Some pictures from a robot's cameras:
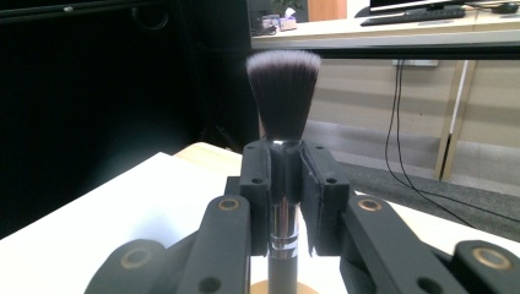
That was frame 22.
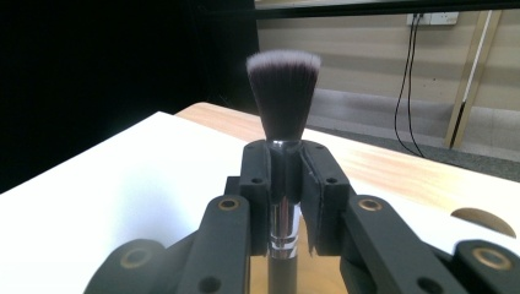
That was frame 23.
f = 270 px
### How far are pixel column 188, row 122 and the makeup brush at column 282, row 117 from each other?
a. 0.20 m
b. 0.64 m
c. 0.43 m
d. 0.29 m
c.

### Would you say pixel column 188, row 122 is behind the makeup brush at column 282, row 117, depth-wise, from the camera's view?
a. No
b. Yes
b.

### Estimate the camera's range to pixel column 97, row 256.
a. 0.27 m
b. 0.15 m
a.

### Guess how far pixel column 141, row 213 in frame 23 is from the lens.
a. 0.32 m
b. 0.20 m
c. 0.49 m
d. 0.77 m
a.

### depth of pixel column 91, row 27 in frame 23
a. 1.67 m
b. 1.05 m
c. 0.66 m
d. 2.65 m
b.

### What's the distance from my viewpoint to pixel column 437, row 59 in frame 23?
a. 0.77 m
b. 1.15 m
b.

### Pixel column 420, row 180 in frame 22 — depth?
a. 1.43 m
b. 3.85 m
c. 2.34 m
a.

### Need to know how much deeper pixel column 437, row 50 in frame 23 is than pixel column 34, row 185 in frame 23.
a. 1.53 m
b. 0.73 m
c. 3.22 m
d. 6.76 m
b.

